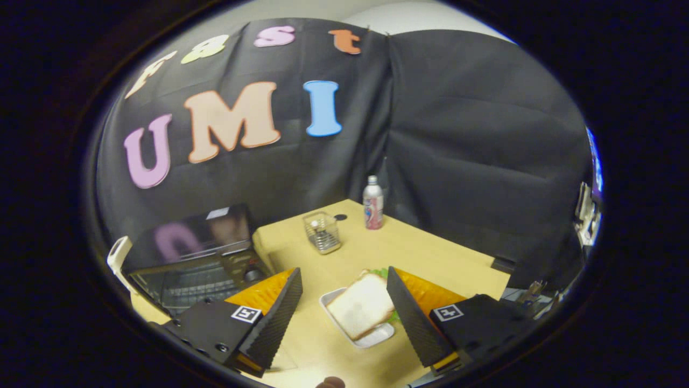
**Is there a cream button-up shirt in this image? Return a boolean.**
False

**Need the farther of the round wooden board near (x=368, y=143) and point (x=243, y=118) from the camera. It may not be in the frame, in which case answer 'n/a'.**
n/a

**Give a pixel on a tan table, and its distance along the optical axis in inches. It may not be in the frame, in which case answer 'n/a'.**
(x=430, y=253), 16.4 inches

